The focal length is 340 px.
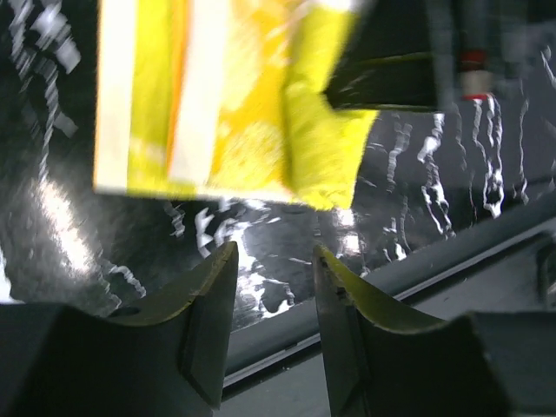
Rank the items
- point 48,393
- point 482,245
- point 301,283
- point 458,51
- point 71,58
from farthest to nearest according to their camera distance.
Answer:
1. point 482,245
2. point 301,283
3. point 71,58
4. point 458,51
5. point 48,393

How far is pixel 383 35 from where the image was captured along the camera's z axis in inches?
6.03

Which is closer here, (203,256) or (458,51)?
(458,51)

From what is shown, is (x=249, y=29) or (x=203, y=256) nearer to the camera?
(x=249, y=29)

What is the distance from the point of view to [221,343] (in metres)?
0.12

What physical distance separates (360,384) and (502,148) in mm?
288

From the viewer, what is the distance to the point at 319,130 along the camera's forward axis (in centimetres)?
19.1

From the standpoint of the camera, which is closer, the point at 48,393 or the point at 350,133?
the point at 48,393

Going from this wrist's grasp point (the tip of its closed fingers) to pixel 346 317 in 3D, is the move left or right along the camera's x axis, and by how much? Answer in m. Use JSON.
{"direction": "right", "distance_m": 0.019}

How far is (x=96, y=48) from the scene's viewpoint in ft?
0.56

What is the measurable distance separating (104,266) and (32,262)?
34mm

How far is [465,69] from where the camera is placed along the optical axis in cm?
13.1

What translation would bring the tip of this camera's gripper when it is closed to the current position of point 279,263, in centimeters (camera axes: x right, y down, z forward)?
(0.2, 1.5, 7.6)

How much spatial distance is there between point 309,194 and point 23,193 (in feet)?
0.49

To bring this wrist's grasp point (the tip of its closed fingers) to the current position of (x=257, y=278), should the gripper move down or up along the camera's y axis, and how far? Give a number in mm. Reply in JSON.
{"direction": "down", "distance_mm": 24}

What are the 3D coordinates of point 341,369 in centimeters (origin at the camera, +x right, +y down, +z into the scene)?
(1.7, 4.2, 9.0)

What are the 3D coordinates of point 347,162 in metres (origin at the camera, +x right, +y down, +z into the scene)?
(0.040, -0.029, 0.200)

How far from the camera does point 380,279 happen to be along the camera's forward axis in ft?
0.86

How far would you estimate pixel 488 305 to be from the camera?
11.92 inches

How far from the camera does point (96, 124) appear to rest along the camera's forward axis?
174mm

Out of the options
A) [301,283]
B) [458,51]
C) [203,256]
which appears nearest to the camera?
[458,51]

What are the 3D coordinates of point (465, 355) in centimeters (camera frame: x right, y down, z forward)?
(2.1, 1.6, 3.8)

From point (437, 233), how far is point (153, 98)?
22.9 centimetres

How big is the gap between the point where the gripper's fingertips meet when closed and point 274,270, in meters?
0.08

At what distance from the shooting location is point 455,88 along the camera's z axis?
5.34 inches

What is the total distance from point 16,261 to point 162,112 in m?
0.11
